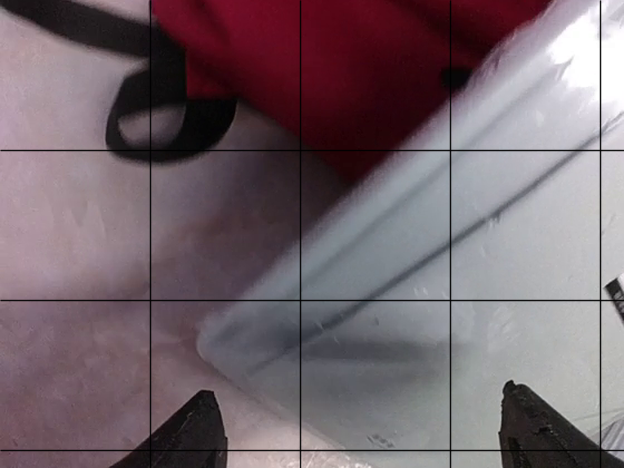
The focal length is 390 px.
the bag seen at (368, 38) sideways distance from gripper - Right by 0.4 cm
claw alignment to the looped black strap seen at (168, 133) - Left by 10.1 cm, up by 4.4 cm
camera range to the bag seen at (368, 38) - 16.2 cm
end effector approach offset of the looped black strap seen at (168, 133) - 12.8 cm
